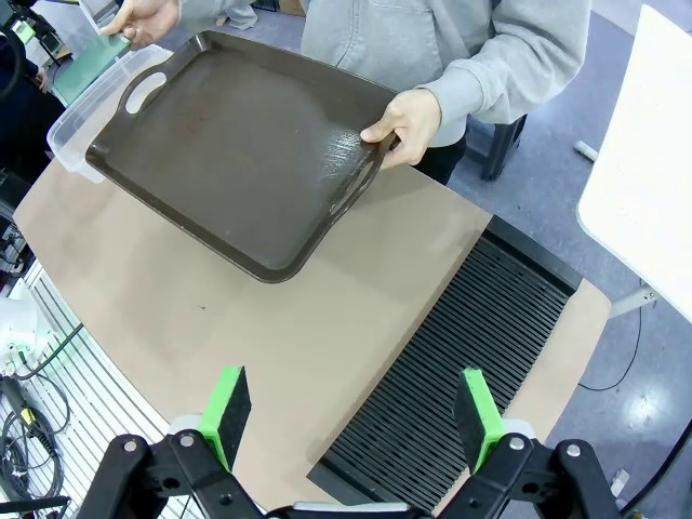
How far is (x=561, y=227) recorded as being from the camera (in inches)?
60.66

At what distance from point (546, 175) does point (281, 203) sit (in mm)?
1594

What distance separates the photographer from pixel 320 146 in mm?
468

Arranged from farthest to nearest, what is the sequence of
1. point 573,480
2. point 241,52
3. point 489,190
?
point 489,190 → point 241,52 → point 573,480

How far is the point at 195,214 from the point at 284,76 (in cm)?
24.1

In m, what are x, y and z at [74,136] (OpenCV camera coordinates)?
(-0.642, -0.307, 0.725)

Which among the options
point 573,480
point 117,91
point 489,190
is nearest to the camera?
point 573,480

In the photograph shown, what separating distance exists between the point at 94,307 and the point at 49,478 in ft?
1.630

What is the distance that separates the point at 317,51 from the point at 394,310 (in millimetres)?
456

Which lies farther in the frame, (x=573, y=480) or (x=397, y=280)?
(x=397, y=280)

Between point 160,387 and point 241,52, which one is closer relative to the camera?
point 241,52

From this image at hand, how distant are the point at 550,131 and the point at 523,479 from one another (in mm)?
2039

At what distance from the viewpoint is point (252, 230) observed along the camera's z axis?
0.436 meters

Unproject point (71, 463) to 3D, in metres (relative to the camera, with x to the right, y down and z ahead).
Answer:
(-0.630, 0.449, 0.654)

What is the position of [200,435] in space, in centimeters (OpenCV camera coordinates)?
(-4.1, 4.7, 9.8)

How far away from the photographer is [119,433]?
673 mm

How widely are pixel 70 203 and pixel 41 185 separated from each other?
0.150 m

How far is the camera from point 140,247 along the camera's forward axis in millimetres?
658

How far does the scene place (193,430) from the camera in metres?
0.098

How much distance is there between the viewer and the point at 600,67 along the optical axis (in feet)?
6.108

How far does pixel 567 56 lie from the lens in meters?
0.426

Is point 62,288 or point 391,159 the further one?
point 62,288

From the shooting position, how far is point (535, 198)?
62.75 inches
